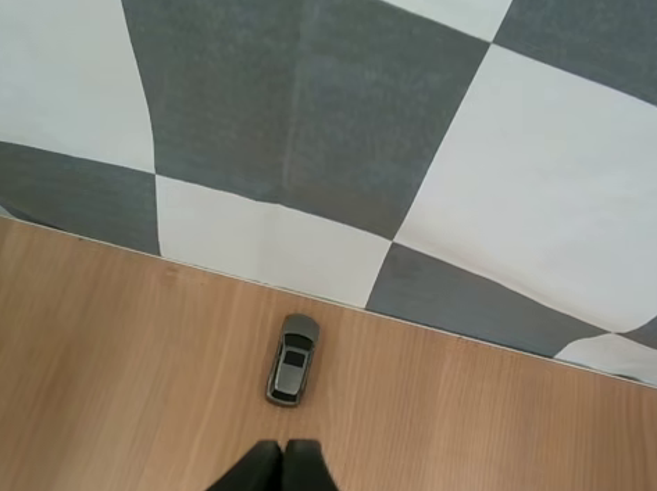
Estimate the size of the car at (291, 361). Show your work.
Physical size ≈ 6.7 cm
Opposite edges: (280, 404), (305, 315)
Apparent size = √((305 − 280)² + (404 − 315)²) = 92 px
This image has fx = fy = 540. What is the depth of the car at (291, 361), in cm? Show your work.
Depth = focal length × physical size ÷ apparent size = 540 × 6.7 ÷ 92 = 39.3 cm
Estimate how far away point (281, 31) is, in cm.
23.1
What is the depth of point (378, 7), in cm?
21.0
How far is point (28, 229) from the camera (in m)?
0.390
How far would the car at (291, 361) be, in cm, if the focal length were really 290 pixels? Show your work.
Depth = focal length × physical size ÷ apparent size = 290 × 6.7 ÷ 92 = 21.1 cm
